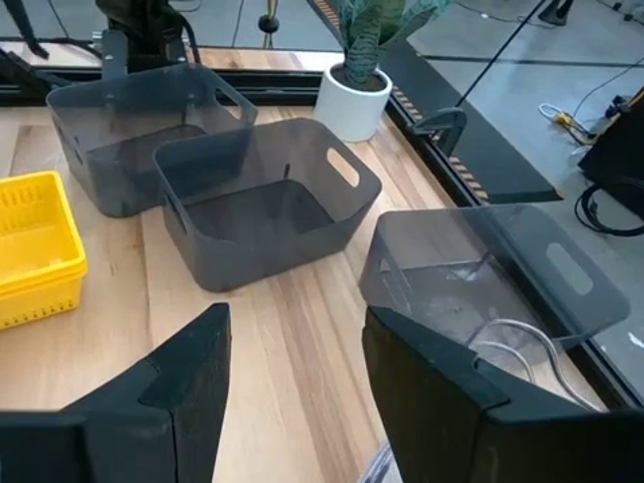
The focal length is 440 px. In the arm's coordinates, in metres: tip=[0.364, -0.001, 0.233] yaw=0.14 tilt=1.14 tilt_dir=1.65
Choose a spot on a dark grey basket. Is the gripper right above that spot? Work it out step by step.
Dark grey basket: pixel (266, 209)
Spot straight below the gripper: below the picture
Offset right in the picture ~ 0.024 m
Offset up in the picture ~ 0.313 m
Picture right, in the arm's axes = (cos(yaw), sin(yaw)) = (cos(0.14), sin(0.14)) = (0.990, 0.140)
Picture up, in the arm's axes = (-sin(yaw), cos(yaw)) = (-0.140, 0.990)
Move = offset right * picture right + offset up * picture up = 0.024 * (0.990, 0.140) + 0.313 * (-0.140, 0.990) = (-0.020, 0.313) m
Target = tip + move = (0.364, -0.001) + (-0.020, 0.313) = (0.344, 0.312) m
Distance to move = sqrt((-0.020)**2 + 0.313**2) = 0.314 m
Lined up (within 0.02 m)? 0.314 >= 0.02, so no
